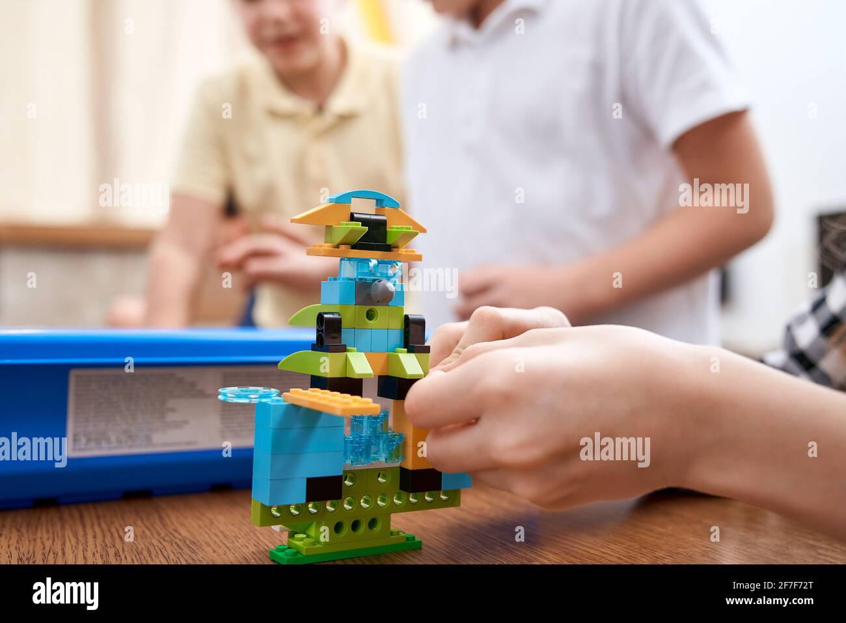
<question>what is distance of the green brick at [354, 506] to the camera
[mm]</question>
<answer>407 mm</answer>
<question>If I set the plastic construction kit at [320, 416] beside the orange roof piece at [364, 253], which one is bigger?</question>
<answer>the plastic construction kit</answer>
<question>From end to end, how long is the blue brick at [297, 465] in mm?</question>
<answer>32 mm</answer>
